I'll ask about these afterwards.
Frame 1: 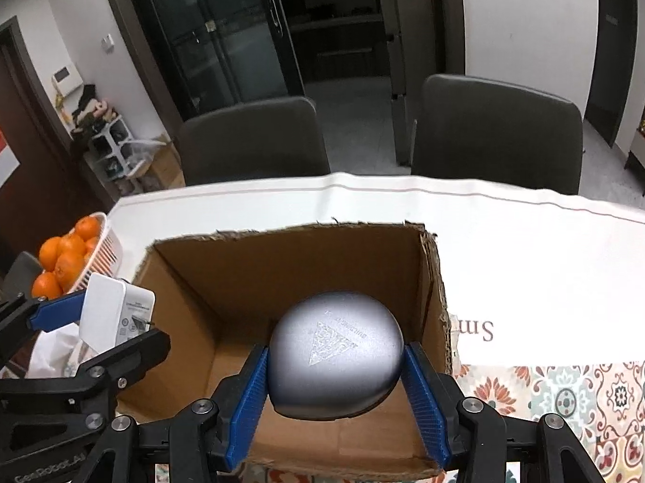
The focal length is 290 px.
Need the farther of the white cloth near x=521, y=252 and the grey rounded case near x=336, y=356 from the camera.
white cloth
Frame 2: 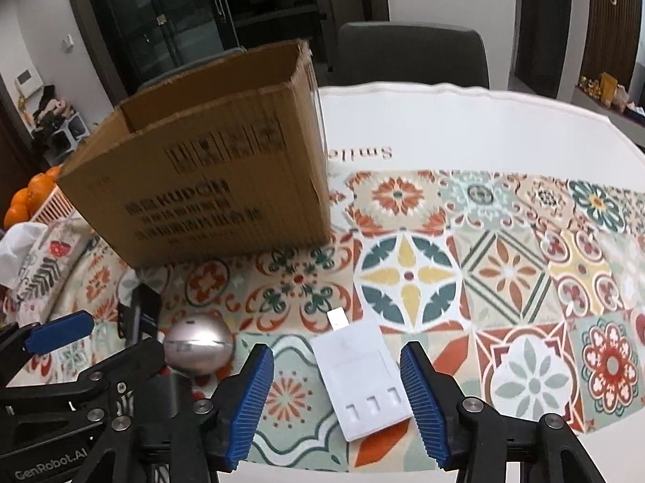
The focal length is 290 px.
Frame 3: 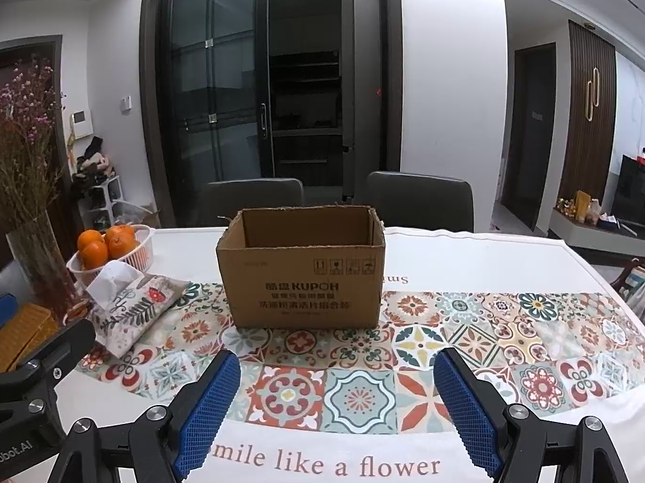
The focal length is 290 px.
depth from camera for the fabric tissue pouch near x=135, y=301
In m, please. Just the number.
0.423
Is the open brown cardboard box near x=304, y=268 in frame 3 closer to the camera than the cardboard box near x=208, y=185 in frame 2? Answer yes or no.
No.
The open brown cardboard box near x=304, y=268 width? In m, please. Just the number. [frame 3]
0.231
